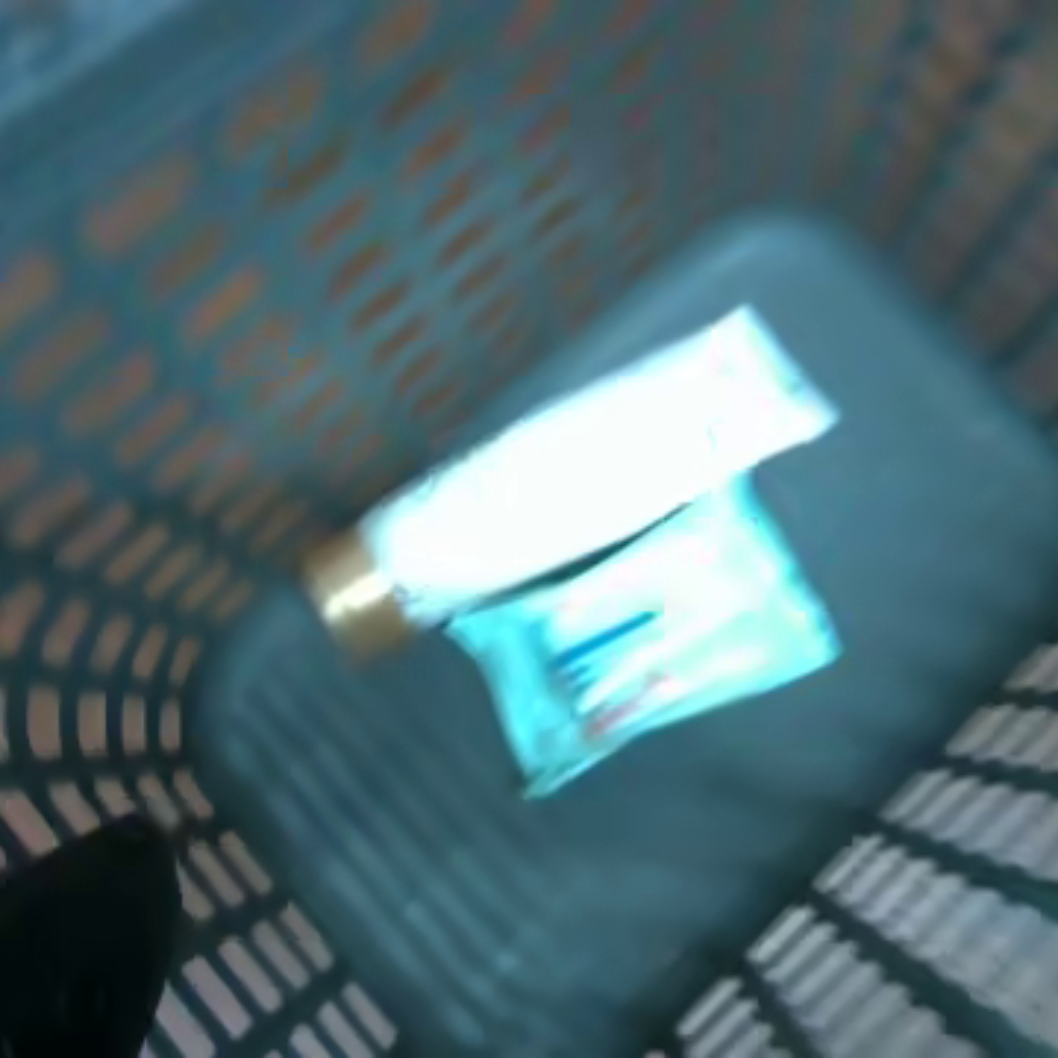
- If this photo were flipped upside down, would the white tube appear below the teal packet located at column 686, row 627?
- yes
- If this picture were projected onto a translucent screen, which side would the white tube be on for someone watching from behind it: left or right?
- left
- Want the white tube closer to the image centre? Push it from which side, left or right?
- right
